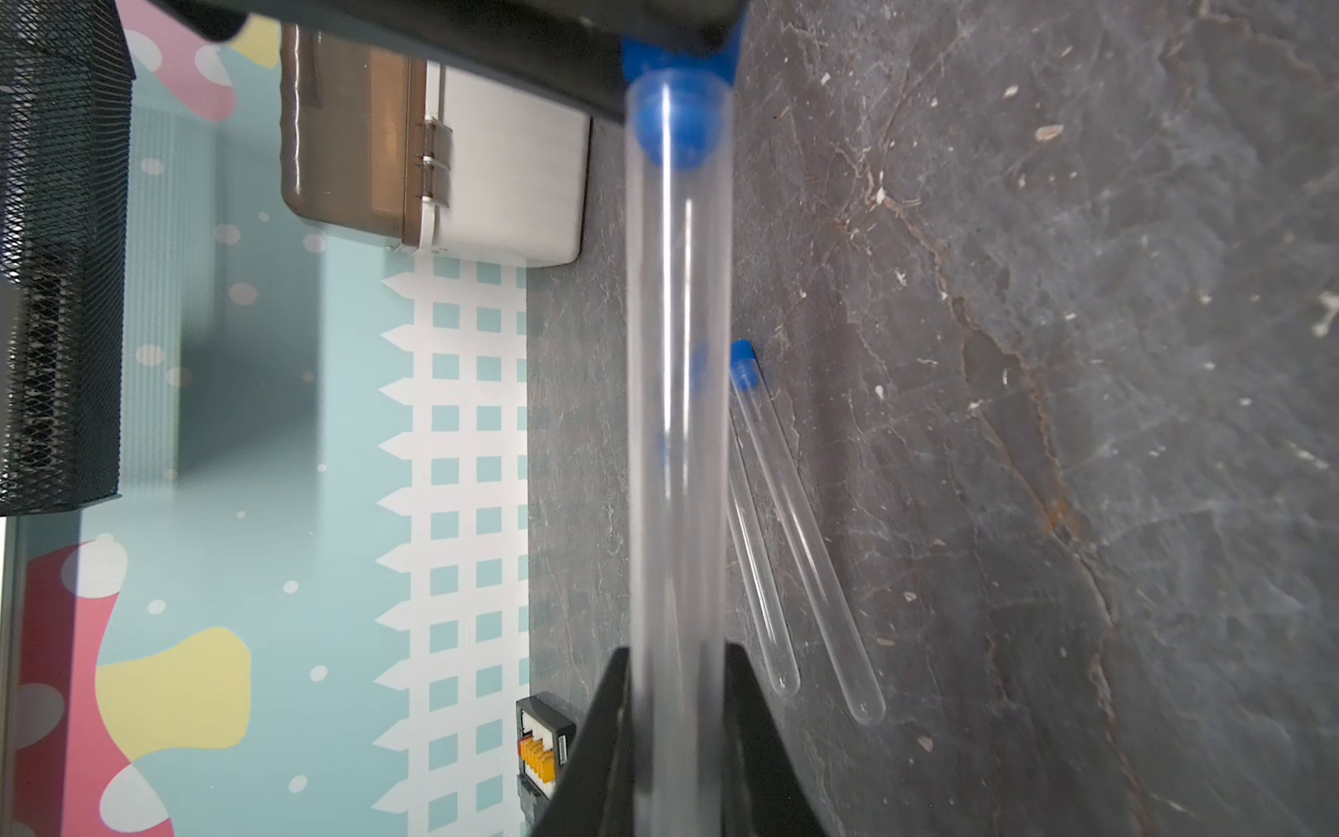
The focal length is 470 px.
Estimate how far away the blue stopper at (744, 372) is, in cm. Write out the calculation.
Real span ≈ 2.4 cm
Opposite edges: (739, 341), (747, 390)
Span in pixels = sqrt((747 - 739)^2 + (390 - 341)^2) = 50 px
Distance = focal length * real span / span in pixels = 470 * 2.4 / 50 = 22.6 cm
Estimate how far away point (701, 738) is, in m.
0.07
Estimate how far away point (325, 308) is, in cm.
51.7
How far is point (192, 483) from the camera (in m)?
0.45
